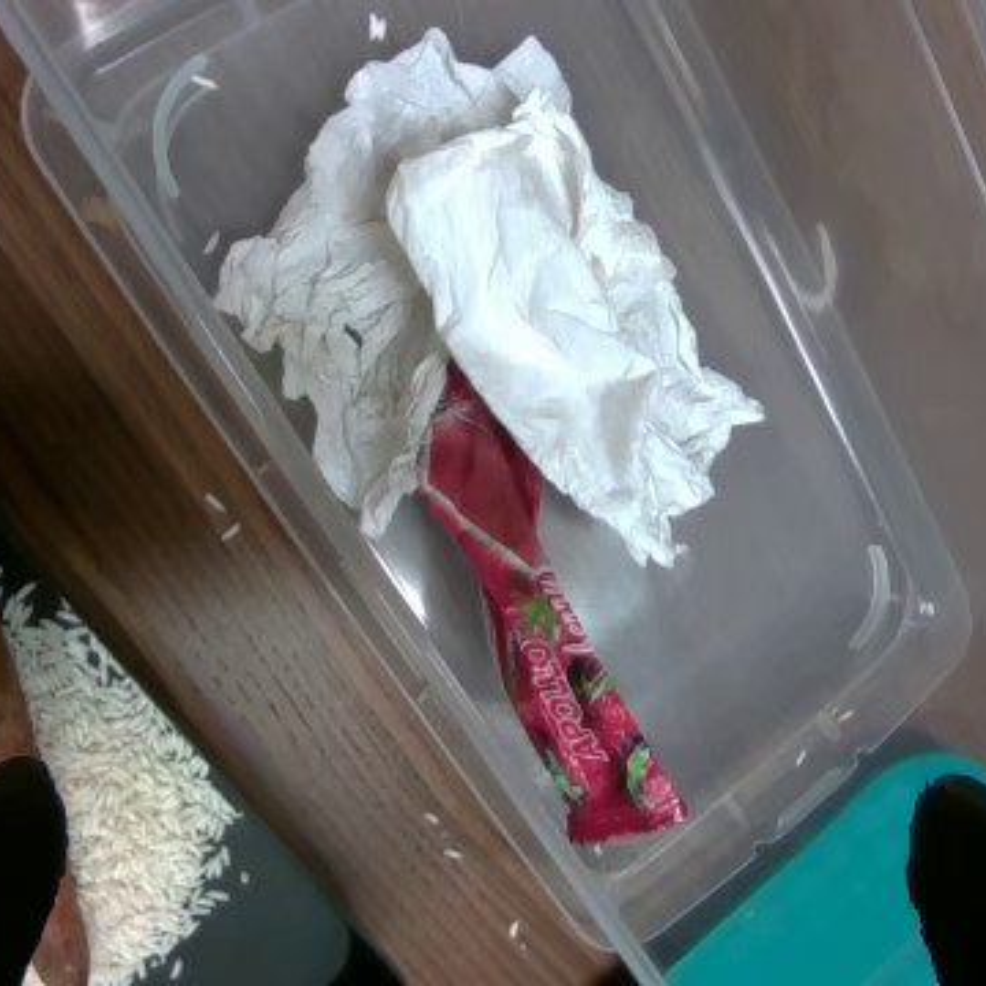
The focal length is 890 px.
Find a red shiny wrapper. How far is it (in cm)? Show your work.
Position in the image: (483, 480)
Endpoints: (442, 400), (632, 833)
Size in pixels = sqrt((632 - 442)^2 + (833 - 400)^2) = 473 px
True size: about 12.4 cm
Depth = focal length * true size / size in pixels = 890 * 12.4 / 473 = 23.3 cm
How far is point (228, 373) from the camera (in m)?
0.238
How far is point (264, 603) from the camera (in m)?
0.255
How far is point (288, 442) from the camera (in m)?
0.244
